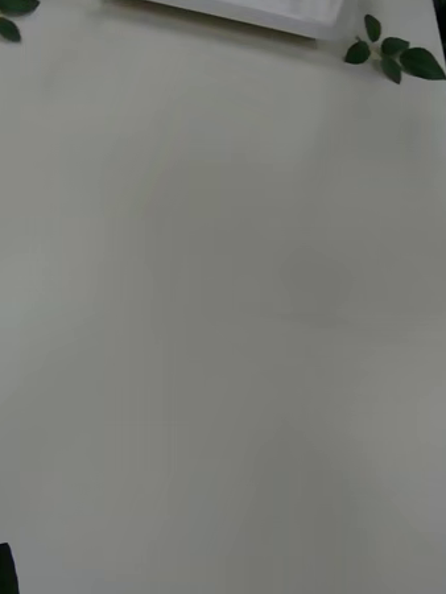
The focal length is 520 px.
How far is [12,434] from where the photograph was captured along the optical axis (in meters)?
0.363

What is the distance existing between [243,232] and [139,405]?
0.199 meters

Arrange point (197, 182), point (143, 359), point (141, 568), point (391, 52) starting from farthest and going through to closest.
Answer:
point (391, 52) → point (197, 182) → point (143, 359) → point (141, 568)

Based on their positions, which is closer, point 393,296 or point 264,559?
point 264,559

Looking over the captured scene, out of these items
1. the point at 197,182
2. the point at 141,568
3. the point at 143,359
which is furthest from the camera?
the point at 197,182

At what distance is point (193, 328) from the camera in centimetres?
43.1

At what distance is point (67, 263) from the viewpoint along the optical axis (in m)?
0.451

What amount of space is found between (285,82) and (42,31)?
30.5cm

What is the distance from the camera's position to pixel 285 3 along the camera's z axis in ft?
2.497

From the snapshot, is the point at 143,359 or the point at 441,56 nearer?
the point at 143,359

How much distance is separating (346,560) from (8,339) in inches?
11.54

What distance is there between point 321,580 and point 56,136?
1.543ft

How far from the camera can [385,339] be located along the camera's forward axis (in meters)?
0.449

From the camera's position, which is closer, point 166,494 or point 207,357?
point 166,494

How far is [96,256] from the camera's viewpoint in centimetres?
45.9

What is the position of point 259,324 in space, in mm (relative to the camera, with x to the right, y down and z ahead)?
(31, 23, 441)

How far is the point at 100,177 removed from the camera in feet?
1.690

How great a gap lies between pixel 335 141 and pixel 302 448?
0.372 metres

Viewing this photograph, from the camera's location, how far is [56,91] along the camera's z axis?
0.581 m

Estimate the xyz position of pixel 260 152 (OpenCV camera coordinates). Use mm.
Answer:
(42, -159, 570)

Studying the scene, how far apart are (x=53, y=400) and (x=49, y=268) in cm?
12.1

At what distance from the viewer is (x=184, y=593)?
320 mm

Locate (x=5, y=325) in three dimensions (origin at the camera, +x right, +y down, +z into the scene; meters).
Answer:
(-0.168, 0.022, 0.410)
